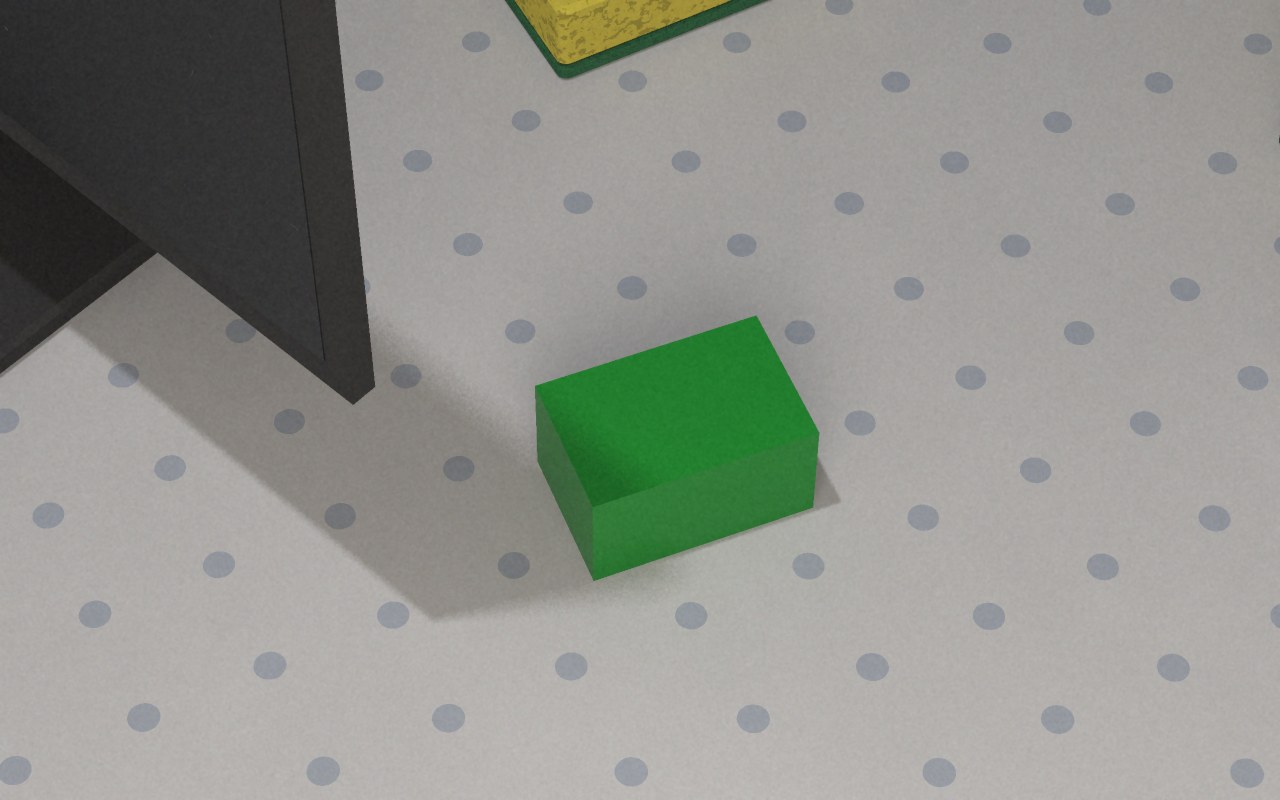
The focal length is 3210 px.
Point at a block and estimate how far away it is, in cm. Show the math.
Position in the image: (676, 447)
Edges: (550, 488), (803, 403)
Size in pixels = √((803 - 550)² + (488 - 403)²) = 267 px
Actual size ≈ 7.8 cm
Distance from the camera = focal length · actual size / size in pixels = 3210 · 7.8 / 267 = 93.8 cm
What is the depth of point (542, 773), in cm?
88.5
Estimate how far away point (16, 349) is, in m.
0.96
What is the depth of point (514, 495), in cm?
94.0
